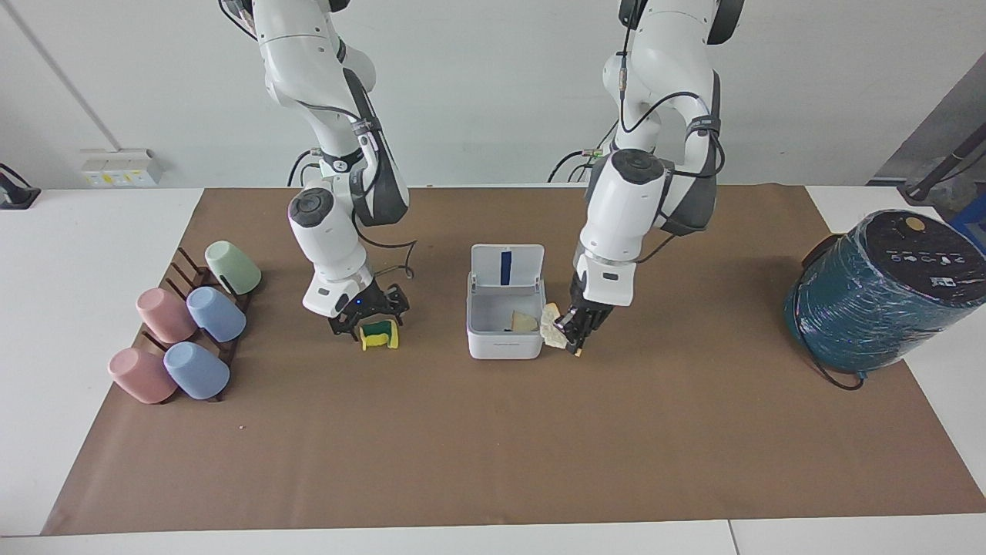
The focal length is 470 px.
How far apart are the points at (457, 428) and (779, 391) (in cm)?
63.4
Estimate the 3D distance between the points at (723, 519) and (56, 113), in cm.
236.6
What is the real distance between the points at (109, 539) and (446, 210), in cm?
88.8
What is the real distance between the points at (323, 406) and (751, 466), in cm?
78.8
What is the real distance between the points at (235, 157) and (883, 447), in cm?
219.6
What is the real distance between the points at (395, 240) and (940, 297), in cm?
103.2
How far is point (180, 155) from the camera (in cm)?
187.9
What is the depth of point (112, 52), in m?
1.535
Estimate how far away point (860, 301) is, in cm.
83.2
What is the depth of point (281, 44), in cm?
71.4
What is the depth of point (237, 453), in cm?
84.1
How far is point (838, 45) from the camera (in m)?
1.633
